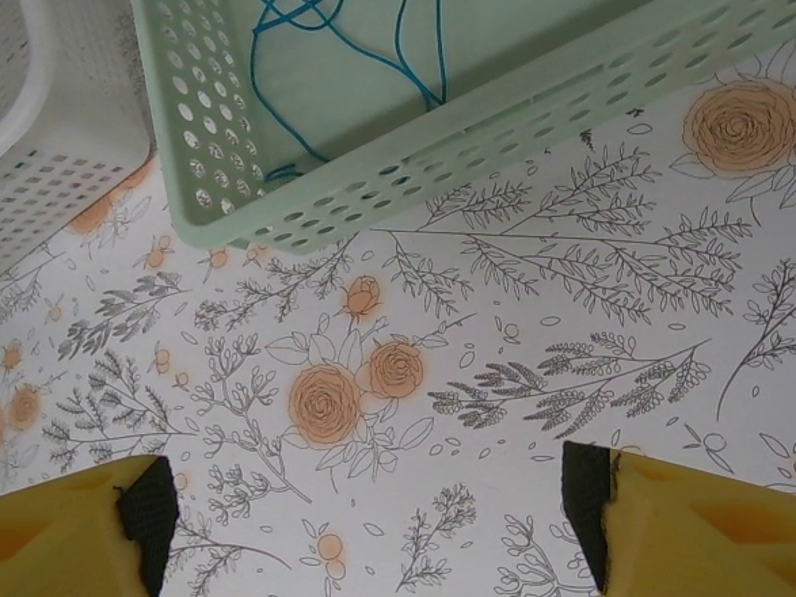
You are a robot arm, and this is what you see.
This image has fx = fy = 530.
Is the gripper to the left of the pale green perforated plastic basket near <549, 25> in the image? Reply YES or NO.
YES

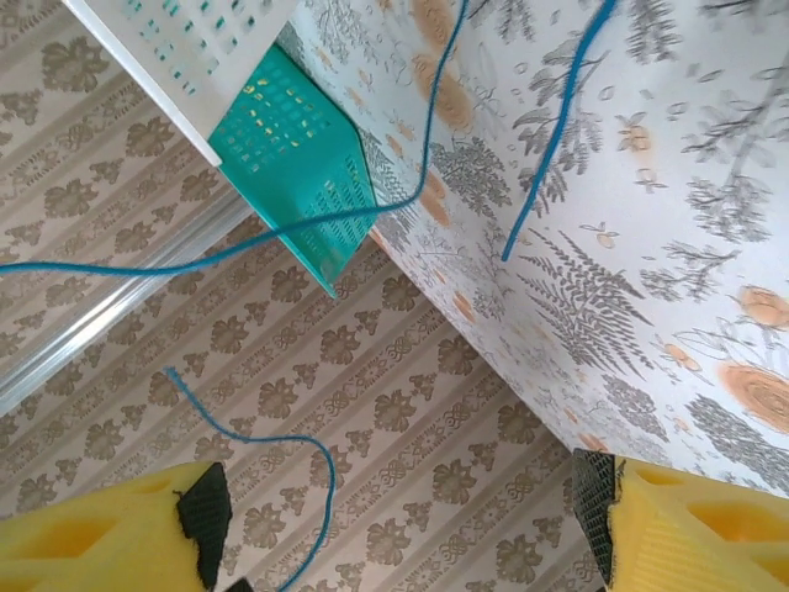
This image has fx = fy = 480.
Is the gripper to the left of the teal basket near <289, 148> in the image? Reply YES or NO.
NO

